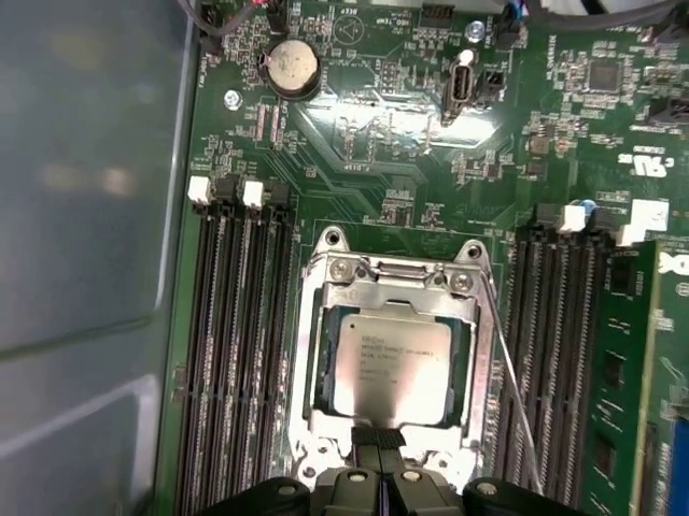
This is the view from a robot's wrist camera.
Checking: how far is point [671, 317] from the green motherboard at [367, 141]?
1. 137 millimetres
2. 206 millimetres
Answer:
1.
From where this photo was taken, how far away is the green motherboard at [367, 141]?
1. 170 millimetres
2. 90 millimetres
Answer:
1.
Is point [268, 373] nearer than 290 millimetres to the camera or not?
1. Yes
2. No
Answer:
1.
